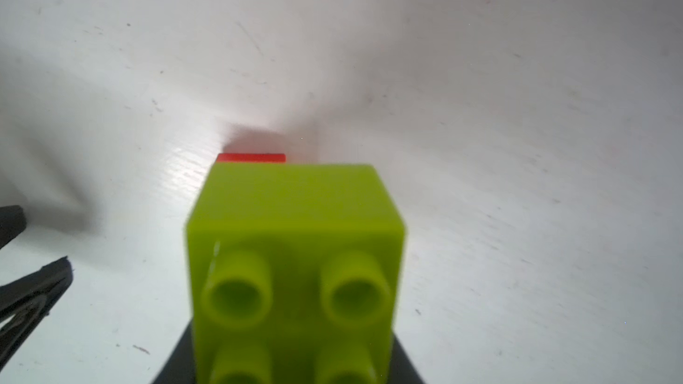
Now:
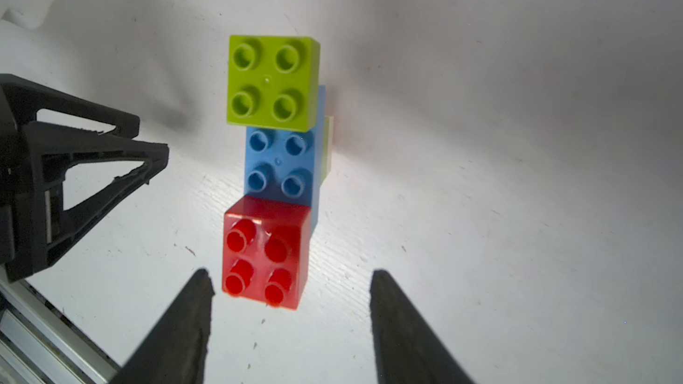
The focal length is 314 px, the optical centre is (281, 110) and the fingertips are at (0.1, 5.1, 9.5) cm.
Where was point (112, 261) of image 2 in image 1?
[29, 373]
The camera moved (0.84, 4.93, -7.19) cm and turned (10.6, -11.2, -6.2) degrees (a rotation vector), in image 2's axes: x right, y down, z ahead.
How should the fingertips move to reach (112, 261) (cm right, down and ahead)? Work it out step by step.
Same point in image 1: (29, 373)
Lens distortion: small
With the camera's turn undone = (29, 373) rotated by (-10.6, 11.2, 6.2) degrees = (56, 410)
Shift in y = 410 − 261 = 149 px
Pixels from centre = 410 − 110 = 300 px
Depth = (focal length × move down − pixels from centre × move ahead) / shift = (314 × 4.93 − 300 × (-7.19)) / 149 = (1548.02 − (-2157)) / 149 = 3705.02 / 149 = 24.9 cm
Right of the camera ≈ -13.5 cm
Down from the camera ≈ 11.1 cm
From the fingertips = (right, down, depth) − fingertips = (-13.5, 11.1, 24.9) − (0.1, 5.1, 9.5) = (-13.6, 6.0, 15.4) cm
Between the fingers? no
